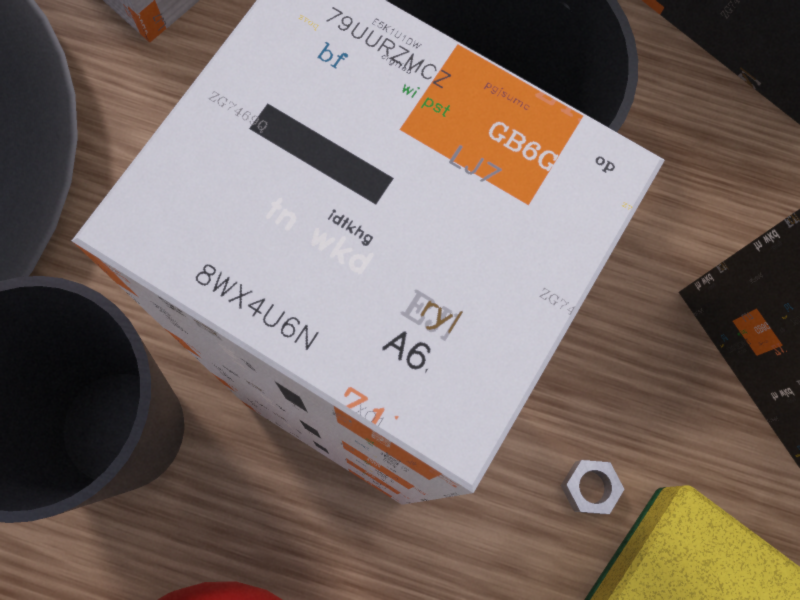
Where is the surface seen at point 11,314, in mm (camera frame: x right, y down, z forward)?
(-117, 4, 249)

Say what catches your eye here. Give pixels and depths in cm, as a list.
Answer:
- cup (76, 401): 31.9 cm
- nut (608, 480): 31.7 cm

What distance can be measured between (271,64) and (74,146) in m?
0.222

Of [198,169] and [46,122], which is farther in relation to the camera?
[46,122]

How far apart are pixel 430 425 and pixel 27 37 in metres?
0.300

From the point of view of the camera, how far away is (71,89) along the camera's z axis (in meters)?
0.334

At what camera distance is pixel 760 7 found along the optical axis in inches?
13.15

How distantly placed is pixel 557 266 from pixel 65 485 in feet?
0.721

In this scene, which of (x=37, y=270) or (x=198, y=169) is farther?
(x=37, y=270)

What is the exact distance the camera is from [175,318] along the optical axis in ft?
0.476

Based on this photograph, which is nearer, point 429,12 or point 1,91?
point 429,12

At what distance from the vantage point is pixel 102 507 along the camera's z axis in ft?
1.028

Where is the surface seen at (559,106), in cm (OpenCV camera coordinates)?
(2.6, -3.2, 13.5)

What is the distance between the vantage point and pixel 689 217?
13.96 inches

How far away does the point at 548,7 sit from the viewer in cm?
28.1

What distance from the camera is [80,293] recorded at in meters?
0.236

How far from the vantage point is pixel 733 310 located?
1.028ft

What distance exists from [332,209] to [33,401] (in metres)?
0.208
